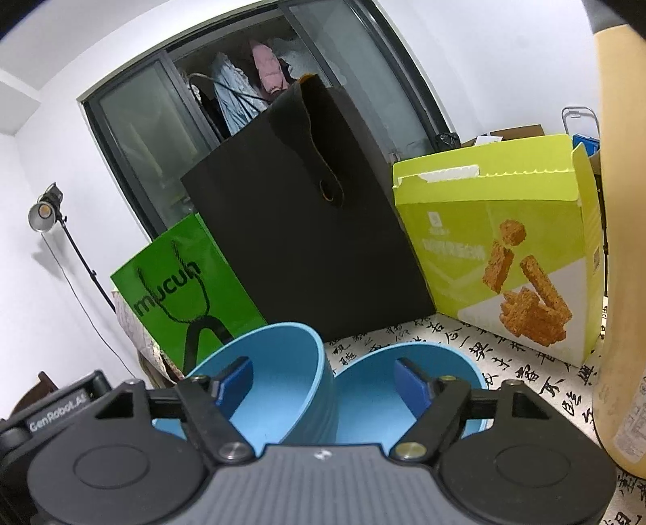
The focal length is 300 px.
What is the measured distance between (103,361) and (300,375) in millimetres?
1789

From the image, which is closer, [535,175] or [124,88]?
[535,175]

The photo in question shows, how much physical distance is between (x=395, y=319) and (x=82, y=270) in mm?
1902

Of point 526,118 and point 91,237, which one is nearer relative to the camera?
point 91,237

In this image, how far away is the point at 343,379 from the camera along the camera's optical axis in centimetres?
26.7

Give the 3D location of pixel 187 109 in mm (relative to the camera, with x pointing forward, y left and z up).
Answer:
(1571, 900, 1203)

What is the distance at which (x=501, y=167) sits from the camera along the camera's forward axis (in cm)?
18.7

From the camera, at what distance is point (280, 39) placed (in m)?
1.96

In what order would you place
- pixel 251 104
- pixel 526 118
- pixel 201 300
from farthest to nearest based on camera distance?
pixel 251 104 → pixel 526 118 → pixel 201 300

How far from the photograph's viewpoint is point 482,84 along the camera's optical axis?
1.76 meters

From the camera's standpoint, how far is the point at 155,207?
1.71 meters

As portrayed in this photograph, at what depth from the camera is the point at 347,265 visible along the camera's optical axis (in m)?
0.39

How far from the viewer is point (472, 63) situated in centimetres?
168.0

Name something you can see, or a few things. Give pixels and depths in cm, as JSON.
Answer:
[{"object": "tilted bowl", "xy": [274, 375], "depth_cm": 25.0}, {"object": "flat bowl", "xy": [369, 397], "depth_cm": 26.9}, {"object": "yellow-green snack box", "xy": [501, 246], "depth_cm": 22.1}]

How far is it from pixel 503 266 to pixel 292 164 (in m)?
0.26

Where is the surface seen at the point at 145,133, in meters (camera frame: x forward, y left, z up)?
(1.546, 1.195, 1.057)

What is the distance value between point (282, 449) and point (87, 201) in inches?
81.92

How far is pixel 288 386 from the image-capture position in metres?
0.25
